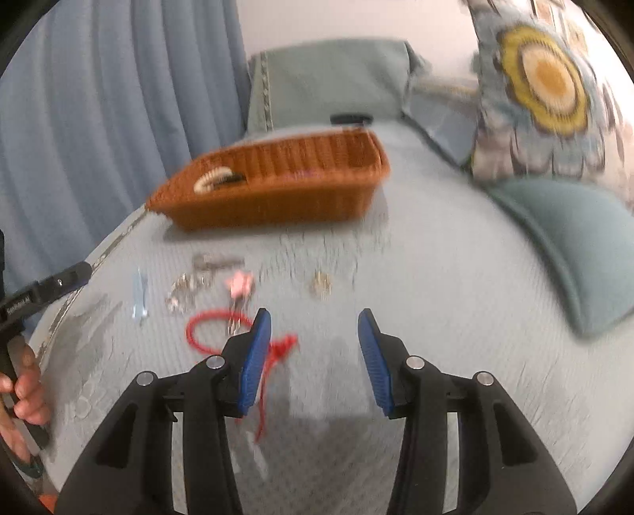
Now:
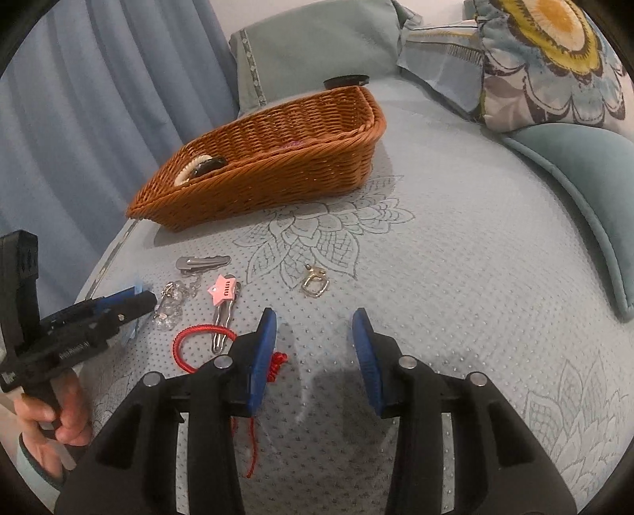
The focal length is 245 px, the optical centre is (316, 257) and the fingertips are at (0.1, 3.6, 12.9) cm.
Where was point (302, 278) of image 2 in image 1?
[309, 282]
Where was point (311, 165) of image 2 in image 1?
[322, 194]
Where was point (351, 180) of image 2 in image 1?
[354, 211]
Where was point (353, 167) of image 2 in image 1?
[357, 201]
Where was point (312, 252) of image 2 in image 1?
[318, 263]
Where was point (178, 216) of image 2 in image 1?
[193, 217]
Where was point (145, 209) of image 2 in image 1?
[162, 207]
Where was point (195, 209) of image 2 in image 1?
[212, 214]
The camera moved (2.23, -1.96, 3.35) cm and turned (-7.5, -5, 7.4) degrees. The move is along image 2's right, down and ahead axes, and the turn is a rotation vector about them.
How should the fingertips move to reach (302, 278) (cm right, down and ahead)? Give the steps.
In image 1: (309, 282)
Lens distortion: small
Without the rotation = (309, 282) rotated by (7.5, 5, -7.4) degrees = (332, 249)
Shift in x = 332 − 302 = 30 px
Pixels from centre = 332 − 316 = 16 px
Depth = (focal length × move right − pixels from centre × move ahead) ÷ shift = (245 × 2.23 − 16 × 3.35) ÷ 30 = (546.35 − 53.6) ÷ 30 = 492.75 ÷ 30 = 16.4 cm
Right of the camera = (x − centre x) × depth ÷ focal length = (302 − 316) × 16.4 ÷ 245 = -0.9 cm
Down from the camera = (y − centre y) × depth ÷ focal length = (278 − 257) × 16.4 ÷ 245 = 1.4 cm
From the fingertips = (right, down, depth) − fingertips = (-0.9, 1.4, 16.4) − (0.1, 3.6, 12.9) = (-1.0, -2.2, 3.5) cm
Between the fingers? no
